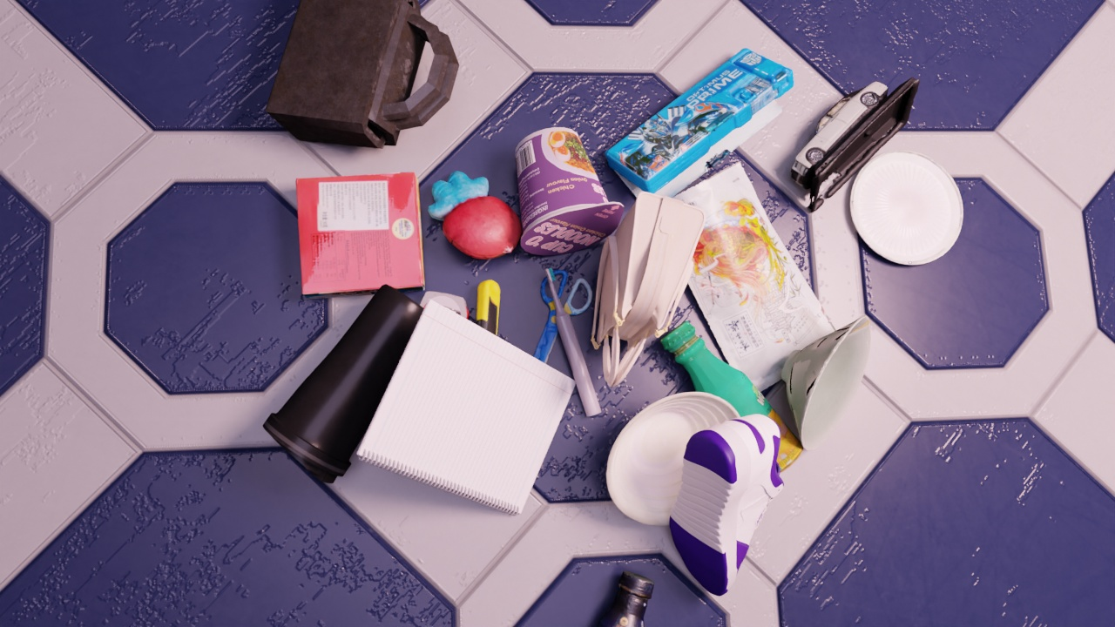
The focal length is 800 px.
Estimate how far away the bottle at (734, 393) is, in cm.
97.3
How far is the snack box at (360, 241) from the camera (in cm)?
97.0
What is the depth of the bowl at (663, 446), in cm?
94.4
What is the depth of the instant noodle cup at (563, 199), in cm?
96.7
